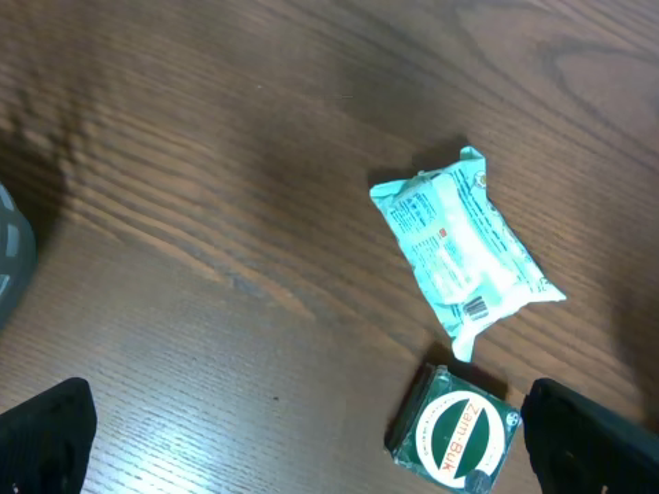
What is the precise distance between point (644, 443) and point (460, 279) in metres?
0.216

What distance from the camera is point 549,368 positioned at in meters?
0.314

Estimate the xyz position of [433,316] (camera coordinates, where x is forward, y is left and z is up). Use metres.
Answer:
(0.306, -0.070, -0.047)

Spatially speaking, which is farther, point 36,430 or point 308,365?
point 308,365

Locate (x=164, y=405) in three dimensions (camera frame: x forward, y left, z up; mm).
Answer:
(272, 104, -99)

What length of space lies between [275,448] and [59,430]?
0.220 metres

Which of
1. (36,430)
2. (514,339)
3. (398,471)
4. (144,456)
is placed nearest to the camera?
(36,430)

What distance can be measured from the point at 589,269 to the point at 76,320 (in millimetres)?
352

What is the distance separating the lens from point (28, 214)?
27.6 centimetres

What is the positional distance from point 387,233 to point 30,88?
261 millimetres

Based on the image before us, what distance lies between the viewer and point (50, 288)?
0.272 m

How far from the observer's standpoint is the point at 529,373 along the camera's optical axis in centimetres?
31.1

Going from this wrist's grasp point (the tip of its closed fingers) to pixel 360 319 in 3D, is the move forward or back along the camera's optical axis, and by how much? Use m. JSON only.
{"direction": "forward", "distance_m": 0.204}

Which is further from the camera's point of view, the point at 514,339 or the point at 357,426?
the point at 514,339

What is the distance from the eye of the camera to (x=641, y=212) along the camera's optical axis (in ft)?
1.120

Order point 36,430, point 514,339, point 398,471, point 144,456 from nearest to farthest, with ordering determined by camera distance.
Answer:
1. point 36,430
2. point 144,456
3. point 398,471
4. point 514,339

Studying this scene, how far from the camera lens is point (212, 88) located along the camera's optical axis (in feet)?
1.004

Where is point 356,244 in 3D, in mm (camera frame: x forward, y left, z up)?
(305, -18, 1)

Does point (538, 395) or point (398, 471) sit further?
point (398, 471)

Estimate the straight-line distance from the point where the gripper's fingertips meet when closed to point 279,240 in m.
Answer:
0.208

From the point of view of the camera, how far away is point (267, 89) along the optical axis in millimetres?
312

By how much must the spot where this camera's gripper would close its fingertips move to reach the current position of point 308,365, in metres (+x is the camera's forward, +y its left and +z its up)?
(0.194, 0.008, -0.043)

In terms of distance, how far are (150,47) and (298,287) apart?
0.645 feet

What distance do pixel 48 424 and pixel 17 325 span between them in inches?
9.37

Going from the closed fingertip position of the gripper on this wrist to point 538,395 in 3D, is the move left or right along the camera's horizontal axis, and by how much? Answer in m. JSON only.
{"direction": "right", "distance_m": 0.048}

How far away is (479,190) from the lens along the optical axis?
28.8cm

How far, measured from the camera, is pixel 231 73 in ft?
1.016
